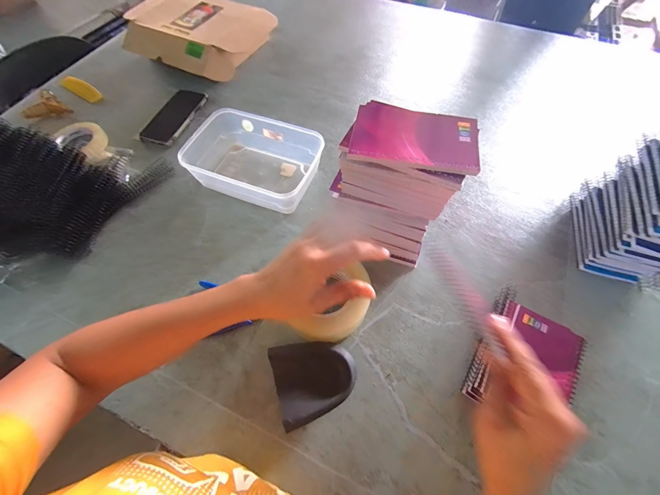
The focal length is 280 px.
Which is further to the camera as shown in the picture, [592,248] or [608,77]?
[608,77]

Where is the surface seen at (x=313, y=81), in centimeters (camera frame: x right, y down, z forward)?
(-4.3, -42.3, 72.4)

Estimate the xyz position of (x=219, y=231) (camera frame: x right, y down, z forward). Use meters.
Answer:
(-0.201, -0.028, 0.516)

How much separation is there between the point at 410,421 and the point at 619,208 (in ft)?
1.47

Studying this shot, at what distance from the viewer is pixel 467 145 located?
296 millimetres

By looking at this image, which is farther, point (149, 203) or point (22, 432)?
point (149, 203)

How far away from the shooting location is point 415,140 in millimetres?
300

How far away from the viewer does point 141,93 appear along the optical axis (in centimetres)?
75.8

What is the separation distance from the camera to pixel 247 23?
70.7 centimetres

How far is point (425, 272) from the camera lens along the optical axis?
459 millimetres

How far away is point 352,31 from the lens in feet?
2.86

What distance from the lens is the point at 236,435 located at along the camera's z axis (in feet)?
1.22

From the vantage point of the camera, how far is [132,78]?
77.3cm

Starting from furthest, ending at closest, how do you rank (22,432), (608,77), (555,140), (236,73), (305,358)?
(608,77) → (555,140) → (236,73) → (305,358) → (22,432)

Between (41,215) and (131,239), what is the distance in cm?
13.9

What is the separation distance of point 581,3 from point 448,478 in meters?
1.97

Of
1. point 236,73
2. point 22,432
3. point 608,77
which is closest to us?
point 22,432

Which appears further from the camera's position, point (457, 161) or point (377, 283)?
point (377, 283)

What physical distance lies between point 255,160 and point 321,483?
0.55 metres

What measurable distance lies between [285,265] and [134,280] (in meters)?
0.36

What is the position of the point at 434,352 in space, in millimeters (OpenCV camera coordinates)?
(149, 149, 403)

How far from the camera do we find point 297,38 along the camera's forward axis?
827 mm

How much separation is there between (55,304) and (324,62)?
802 millimetres
